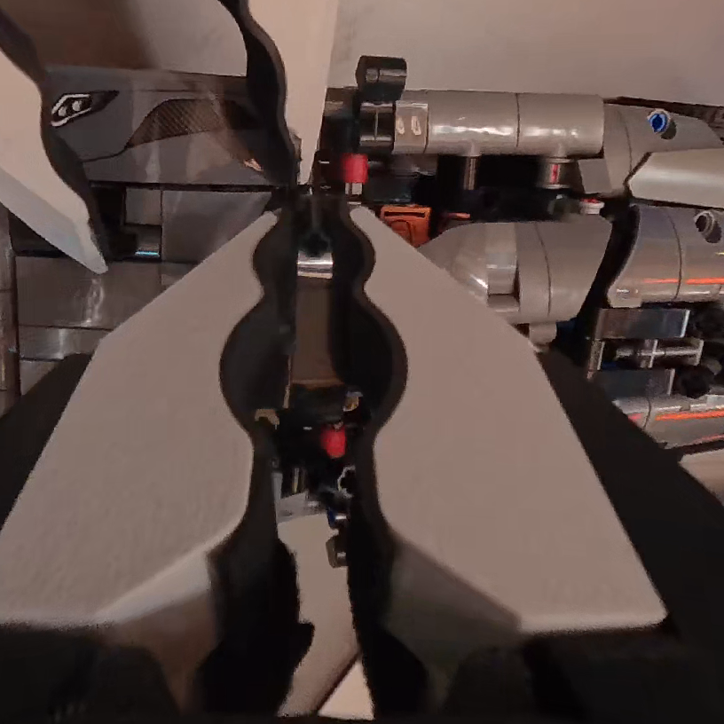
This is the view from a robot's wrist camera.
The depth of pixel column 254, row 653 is 26.9 centimetres.
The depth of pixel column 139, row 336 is 9.5 centimetres.
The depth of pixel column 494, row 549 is 7.3 centimetres.
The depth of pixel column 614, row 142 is 18.3 centimetres.
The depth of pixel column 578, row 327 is 18.4 centimetres.
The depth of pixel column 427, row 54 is 20.9 centimetres.
